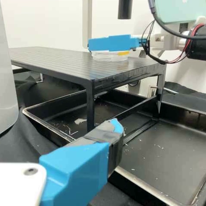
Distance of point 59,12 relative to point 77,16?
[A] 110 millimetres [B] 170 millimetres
[A] 110 millimetres
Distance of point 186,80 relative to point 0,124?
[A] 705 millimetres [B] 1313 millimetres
[A] 705 millimetres
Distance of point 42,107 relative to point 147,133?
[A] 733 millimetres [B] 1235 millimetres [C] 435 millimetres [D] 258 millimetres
[D] 258 millimetres
